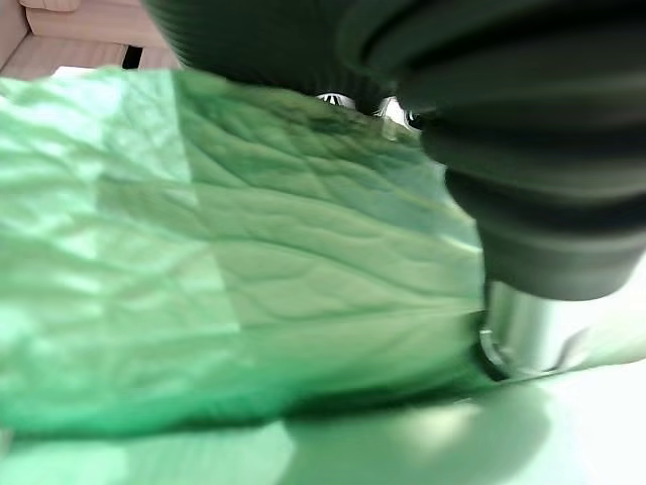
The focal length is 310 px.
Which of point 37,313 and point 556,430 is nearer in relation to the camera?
point 37,313

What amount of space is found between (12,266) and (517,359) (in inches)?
4.81

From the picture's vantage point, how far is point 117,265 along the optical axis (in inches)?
2.92

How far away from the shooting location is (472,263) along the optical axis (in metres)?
0.085

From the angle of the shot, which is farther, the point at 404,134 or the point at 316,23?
the point at 404,134

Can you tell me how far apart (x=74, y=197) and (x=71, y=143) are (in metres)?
0.016

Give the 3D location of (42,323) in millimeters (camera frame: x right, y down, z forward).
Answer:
(-62, 14, 68)

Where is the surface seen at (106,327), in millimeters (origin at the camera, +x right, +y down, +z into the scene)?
(-50, 15, 71)

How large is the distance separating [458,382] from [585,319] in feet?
0.119

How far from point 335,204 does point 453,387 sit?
0.062 meters

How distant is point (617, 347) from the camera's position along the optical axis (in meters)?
0.108

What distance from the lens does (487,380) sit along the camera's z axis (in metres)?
0.093

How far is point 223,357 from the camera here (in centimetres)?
7.5

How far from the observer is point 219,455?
0.240ft

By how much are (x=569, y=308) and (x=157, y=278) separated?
92 mm

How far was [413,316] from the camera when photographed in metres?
0.080

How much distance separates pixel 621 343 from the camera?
108mm

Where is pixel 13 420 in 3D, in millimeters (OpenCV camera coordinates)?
(-69, 35, 68)

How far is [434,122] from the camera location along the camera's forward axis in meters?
0.058

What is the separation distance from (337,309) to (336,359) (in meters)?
0.013

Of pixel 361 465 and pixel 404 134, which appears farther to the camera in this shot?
pixel 404 134
